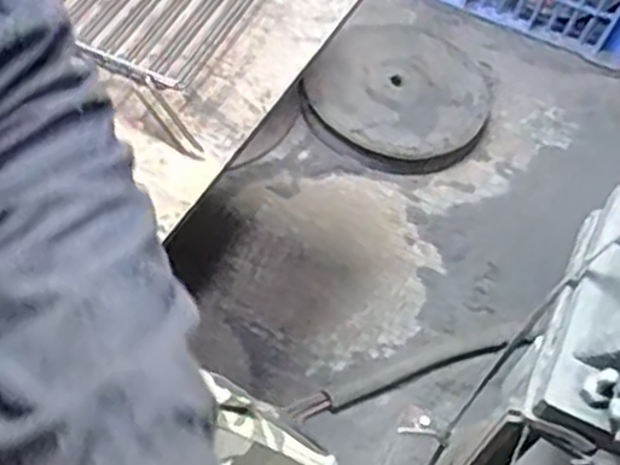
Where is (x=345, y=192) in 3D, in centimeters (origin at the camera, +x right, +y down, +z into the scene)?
(4.9, -5.8, 124.4)

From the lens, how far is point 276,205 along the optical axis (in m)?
1.215

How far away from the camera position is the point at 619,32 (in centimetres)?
151.6

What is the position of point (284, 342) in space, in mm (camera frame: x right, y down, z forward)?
(-34, 143, 1074)

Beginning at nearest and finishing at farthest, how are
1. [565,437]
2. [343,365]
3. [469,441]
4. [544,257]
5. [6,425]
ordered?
1. [6,425]
2. [565,437]
3. [469,441]
4. [343,365]
5. [544,257]

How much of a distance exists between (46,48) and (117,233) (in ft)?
0.276

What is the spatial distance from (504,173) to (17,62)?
1.080m

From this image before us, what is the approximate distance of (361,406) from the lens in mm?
1030

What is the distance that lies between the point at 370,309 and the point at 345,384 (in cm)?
13.5

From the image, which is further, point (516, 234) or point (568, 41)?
point (568, 41)

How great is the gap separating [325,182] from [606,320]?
0.738 meters

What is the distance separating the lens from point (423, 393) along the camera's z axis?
3.461ft

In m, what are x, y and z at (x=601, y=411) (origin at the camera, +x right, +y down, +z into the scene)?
(0.162, 0.102, 0.490)

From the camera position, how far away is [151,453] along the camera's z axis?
29.9cm

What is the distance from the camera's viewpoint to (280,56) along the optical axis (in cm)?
64.9

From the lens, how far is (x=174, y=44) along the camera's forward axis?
643mm

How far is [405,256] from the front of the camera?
1.196 metres

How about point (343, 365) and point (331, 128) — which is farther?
point (331, 128)

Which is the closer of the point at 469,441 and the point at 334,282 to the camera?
the point at 469,441

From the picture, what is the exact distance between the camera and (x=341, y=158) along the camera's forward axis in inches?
50.12

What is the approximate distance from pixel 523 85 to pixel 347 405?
691 millimetres

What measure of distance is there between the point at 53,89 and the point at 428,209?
37.50 inches

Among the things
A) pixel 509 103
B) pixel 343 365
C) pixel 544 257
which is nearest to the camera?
pixel 343 365
